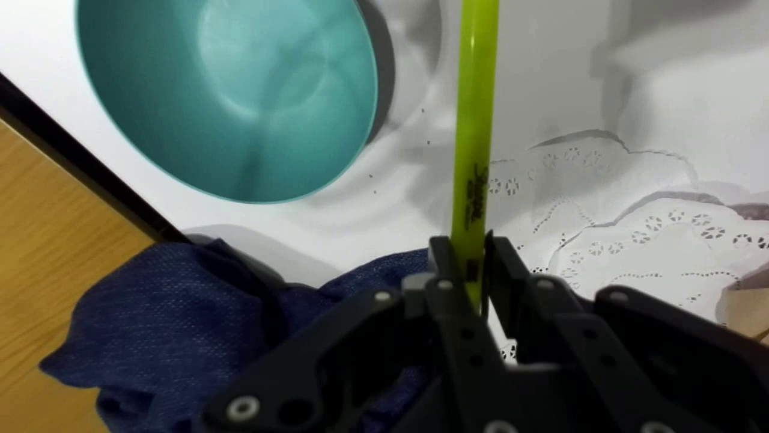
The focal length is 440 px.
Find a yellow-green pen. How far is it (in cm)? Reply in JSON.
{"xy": [468, 200], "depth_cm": 14.7}
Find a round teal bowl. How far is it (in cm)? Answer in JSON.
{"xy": [233, 80], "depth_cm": 31.6}
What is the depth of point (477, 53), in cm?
13.4
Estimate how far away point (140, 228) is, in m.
0.380
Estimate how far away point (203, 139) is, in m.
0.306
